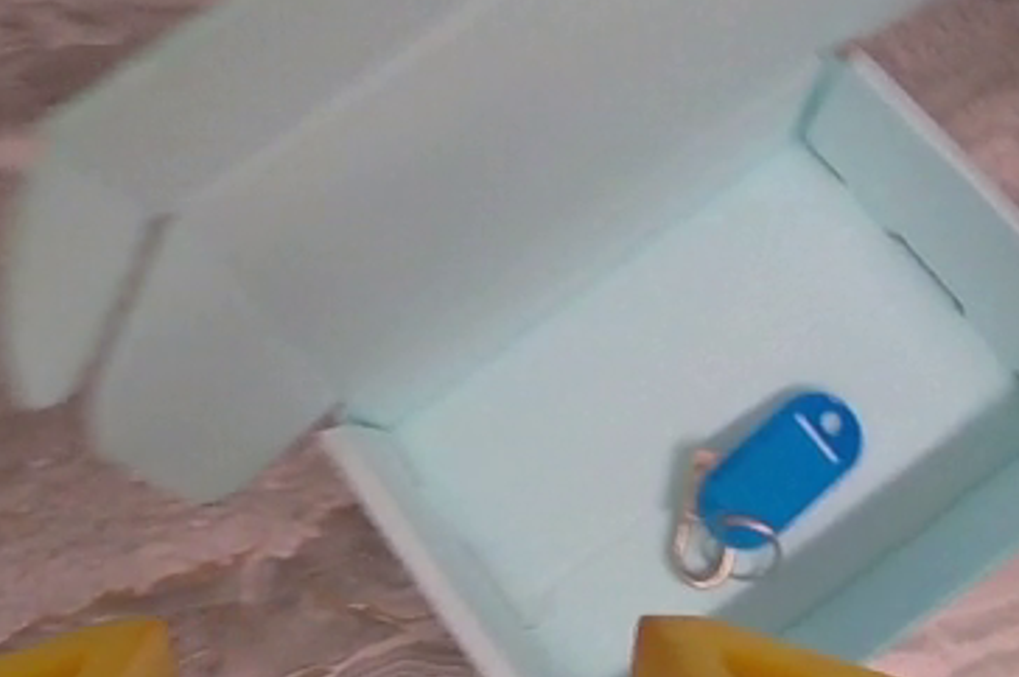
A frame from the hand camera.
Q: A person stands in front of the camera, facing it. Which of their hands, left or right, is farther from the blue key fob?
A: Right
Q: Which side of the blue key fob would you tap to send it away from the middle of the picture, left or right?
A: Left
